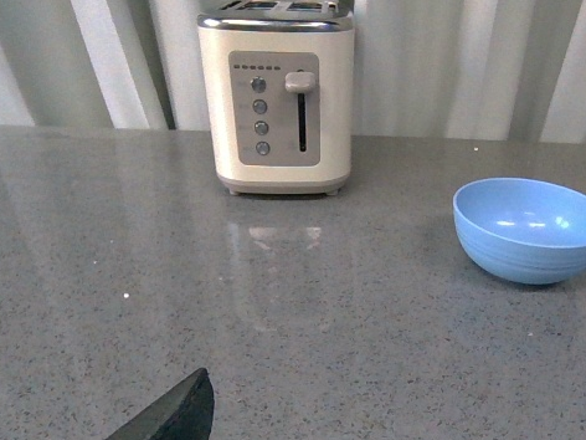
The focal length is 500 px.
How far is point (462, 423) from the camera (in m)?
0.295
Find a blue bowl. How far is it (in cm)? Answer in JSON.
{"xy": [530, 231], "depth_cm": 47.6}
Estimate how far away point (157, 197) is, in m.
0.551
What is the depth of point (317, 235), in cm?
48.7
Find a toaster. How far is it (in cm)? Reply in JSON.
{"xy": [276, 57], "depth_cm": 46.1}
